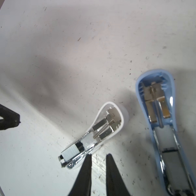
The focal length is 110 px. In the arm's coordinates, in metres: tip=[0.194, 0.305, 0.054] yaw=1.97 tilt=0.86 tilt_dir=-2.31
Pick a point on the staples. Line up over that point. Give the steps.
Staples: pixel (71, 151)
Where the gripper would land: (113, 151)
Gap right in the image ≈ -0.049 m
Gap up in the image ≈ 0.000 m
Image right, in the arm's axes = (cos(yaw), sin(yaw)) = (cos(1.97), sin(1.97)) = (-0.389, 0.921)
Image up, in the arm's axes = (-sin(yaw), cos(yaw)) = (-0.921, -0.389)
Move = gap right * image right + gap up * image up = -0.049 * (-0.389, 0.921) + 0.000 * (-0.921, -0.389) = (0.019, -0.045) m
Target = tip + move = (0.194, 0.305) + (0.019, -0.045) = (0.213, 0.260) m
Distance to move = sqrt(0.019^2 + (-0.045)^2) = 0.049 m
Lined up to begin with (within 0.02 m)? 0.049 >= 0.02, so no
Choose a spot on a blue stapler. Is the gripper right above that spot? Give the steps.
Blue stapler: pixel (162, 135)
Where the gripper would land: (113, 151)
Gap right in the image ≈ 0.053 m
Gap up in the image ≈ 0.018 m
Image right, in the arm's axes = (cos(yaw), sin(yaw)) = (cos(1.97), sin(1.97)) = (-0.389, 0.921)
Image up, in the arm's axes = (-sin(yaw), cos(yaw)) = (-0.921, -0.389)
Move = gap right * image right + gap up * image up = 0.053 * (-0.389, 0.921) + 0.018 * (-0.921, -0.389) = (-0.037, 0.042) m
Target = tip + move = (0.194, 0.305) + (-0.037, 0.042) = (0.157, 0.347) m
Distance to move = sqrt((-0.037)^2 + 0.042^2) = 0.056 m
Lined up (within 0.02 m)? 0.056 >= 0.02, so no
